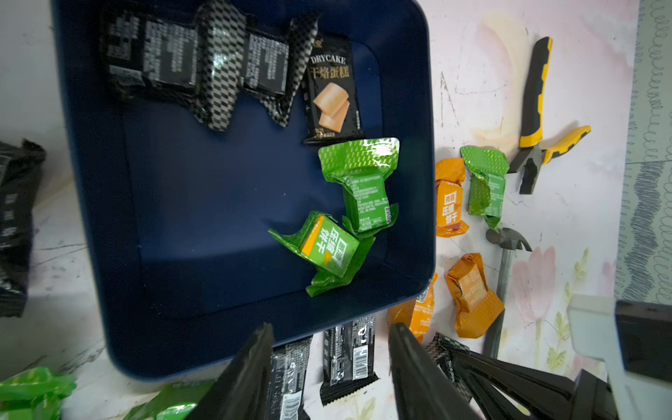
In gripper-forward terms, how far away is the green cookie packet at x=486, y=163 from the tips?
About 190 millimetres

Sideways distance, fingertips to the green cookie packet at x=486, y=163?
172 millimetres to the right

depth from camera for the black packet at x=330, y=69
About 172 millimetres

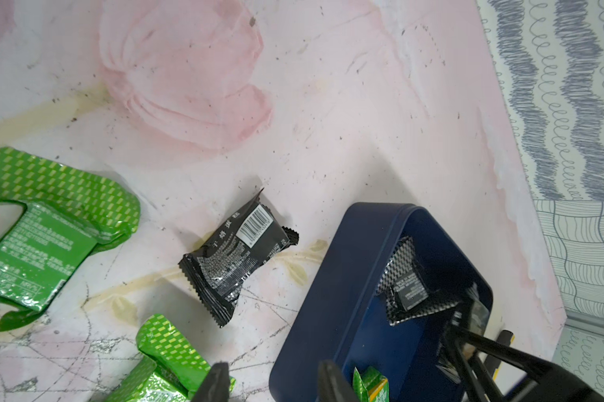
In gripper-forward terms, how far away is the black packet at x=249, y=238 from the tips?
About 89 millimetres

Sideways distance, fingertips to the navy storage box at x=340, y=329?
47 millimetres to the right

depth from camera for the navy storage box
About 188 millimetres

